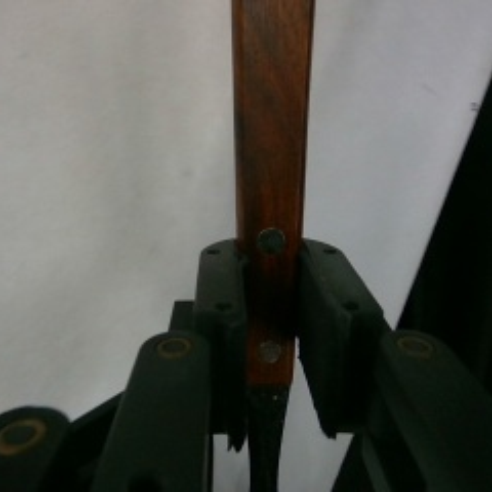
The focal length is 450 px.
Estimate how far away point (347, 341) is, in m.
0.069
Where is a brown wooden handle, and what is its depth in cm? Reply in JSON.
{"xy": [271, 23], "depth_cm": 7.1}
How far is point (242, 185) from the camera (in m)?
0.081
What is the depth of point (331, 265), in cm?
8.5
